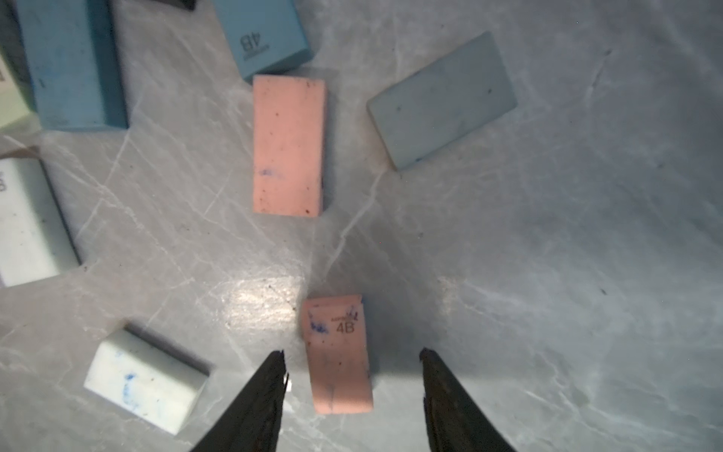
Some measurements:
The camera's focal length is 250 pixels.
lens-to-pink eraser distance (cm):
10.2
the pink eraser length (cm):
4.6
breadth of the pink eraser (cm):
2.4
